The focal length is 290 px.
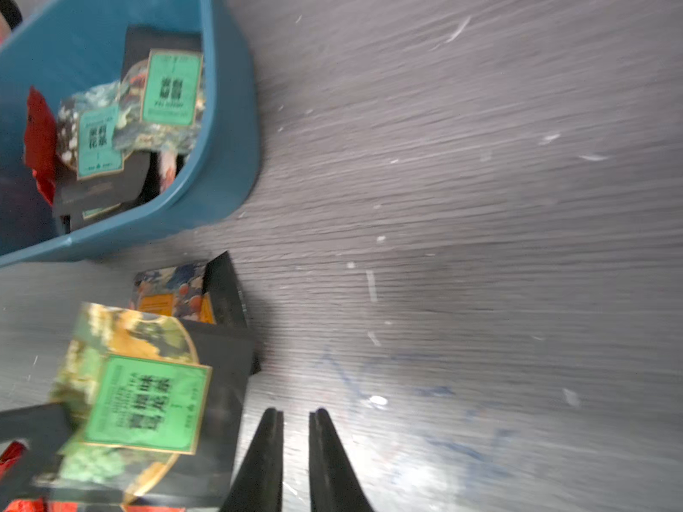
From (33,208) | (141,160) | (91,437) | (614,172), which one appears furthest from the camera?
(33,208)

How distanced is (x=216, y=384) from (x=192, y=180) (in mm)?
94

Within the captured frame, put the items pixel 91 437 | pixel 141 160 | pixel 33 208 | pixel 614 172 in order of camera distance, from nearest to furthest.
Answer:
pixel 91 437, pixel 614 172, pixel 141 160, pixel 33 208

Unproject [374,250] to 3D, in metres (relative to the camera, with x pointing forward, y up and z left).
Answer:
(0.164, 0.003, -0.017)

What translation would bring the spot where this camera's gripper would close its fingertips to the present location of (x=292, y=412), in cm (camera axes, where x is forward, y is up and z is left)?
(7.4, -3.6, 1.8)

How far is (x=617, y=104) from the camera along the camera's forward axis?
141mm

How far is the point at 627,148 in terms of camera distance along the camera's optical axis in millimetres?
139

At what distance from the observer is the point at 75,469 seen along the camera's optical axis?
0.361ft

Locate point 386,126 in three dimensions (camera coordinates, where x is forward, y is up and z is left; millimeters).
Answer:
(169, 69, -24)

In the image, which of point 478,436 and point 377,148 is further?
point 377,148

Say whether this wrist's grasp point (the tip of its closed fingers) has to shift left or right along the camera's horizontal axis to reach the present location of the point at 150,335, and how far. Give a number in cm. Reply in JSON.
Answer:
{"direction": "left", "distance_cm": 8.3}

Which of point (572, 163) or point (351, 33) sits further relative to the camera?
point (351, 33)

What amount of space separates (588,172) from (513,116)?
40 millimetres

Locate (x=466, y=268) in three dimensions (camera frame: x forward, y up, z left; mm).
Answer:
(151, -6, -60)

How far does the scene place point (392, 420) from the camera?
0.15 metres

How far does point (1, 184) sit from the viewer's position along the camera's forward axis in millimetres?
204

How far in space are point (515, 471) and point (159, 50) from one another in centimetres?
29.9

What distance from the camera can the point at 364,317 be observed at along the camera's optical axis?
0.532 feet

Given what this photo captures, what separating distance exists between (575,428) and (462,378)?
4.4 cm

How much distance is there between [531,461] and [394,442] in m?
0.06

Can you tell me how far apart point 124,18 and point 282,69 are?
121mm

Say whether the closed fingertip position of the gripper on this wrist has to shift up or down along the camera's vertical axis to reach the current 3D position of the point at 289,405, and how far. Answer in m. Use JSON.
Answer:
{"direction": "down", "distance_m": 0.032}

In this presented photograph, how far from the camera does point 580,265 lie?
5.47 inches

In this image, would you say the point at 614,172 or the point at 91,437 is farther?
the point at 614,172

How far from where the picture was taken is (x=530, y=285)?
14.3 cm

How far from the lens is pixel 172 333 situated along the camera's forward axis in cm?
13.5

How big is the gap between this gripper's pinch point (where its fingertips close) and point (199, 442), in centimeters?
7.4
